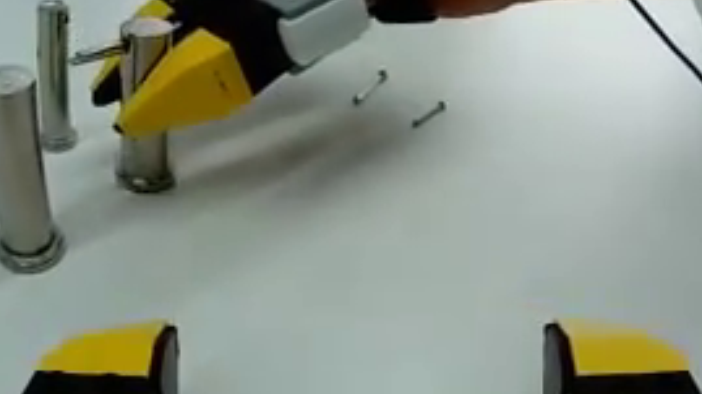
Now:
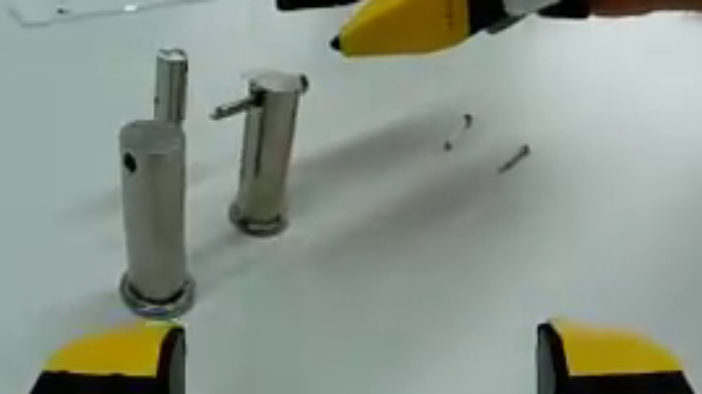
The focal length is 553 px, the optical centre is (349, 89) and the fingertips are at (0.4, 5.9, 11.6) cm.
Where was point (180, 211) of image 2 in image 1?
[38, 158]
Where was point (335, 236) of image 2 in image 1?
[231, 194]
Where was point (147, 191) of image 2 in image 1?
[4, 138]
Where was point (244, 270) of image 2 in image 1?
[129, 227]
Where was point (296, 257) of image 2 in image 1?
[188, 215]
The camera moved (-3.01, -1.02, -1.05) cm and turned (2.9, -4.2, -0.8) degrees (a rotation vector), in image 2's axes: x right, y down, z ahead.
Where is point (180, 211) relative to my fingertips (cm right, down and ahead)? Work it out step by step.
Same point in image 1: (38, 158)
Lens distortion: too large to triangulate
Depth ≈ 16.3 cm
Right of the camera ≈ -5.3 cm
Down from the camera ≈ 3.8 cm
From the fingertips = (right, down, depth) - fingertips = (-5.3, 3.8, 16.3) - (0.4, 5.9, 11.6) = (-5.7, -2.1, 4.7) cm
Would the fingertips close on that exact spot? no
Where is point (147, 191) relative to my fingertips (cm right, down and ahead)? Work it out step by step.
Same point in image 1: (4, 138)
Lens distortion: too large to triangulate
Depth ≈ 15.0 cm
Right of the camera ≈ -5.8 cm
Down from the camera ≈ 3.0 cm
From the fingertips = (right, down, depth) - fingertips = (-5.8, 3.0, 15.0) - (0.4, 5.9, 11.6) = (-6.2, -2.9, 3.4) cm
Would the fingertips close on that exact spot? no
